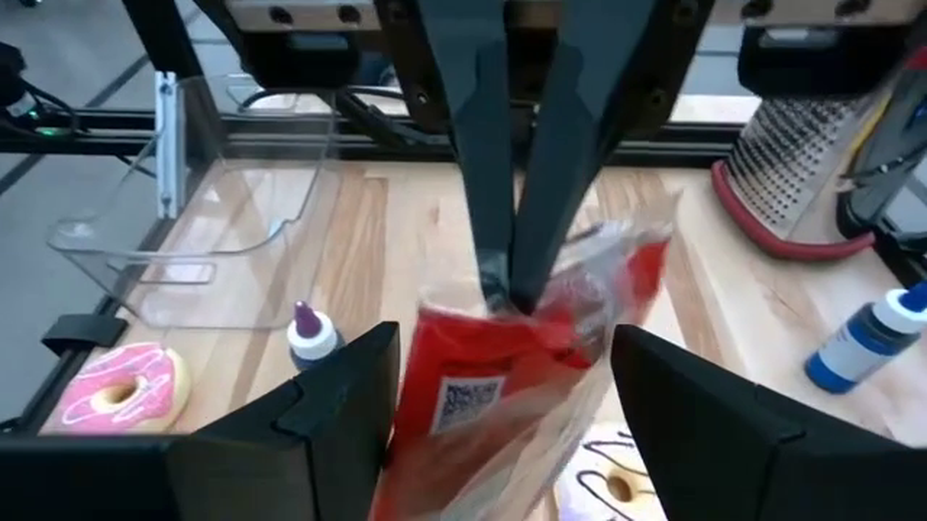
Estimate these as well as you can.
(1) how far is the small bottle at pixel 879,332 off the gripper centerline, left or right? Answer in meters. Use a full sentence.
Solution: The TCP must translate sideways to align with the small bottle at pixel 879,332, by 0.273m to the right.
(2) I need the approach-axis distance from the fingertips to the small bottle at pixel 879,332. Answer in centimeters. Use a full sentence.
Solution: The fingertips would come level with the small bottle at pixel 879,332 after a forward move of 18.5cm.
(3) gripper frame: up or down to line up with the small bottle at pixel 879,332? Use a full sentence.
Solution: In the end effector's frame, pointing straight at the small bottle at pixel 879,332 requires the gripper to move down.
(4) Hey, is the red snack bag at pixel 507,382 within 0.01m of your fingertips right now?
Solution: No.
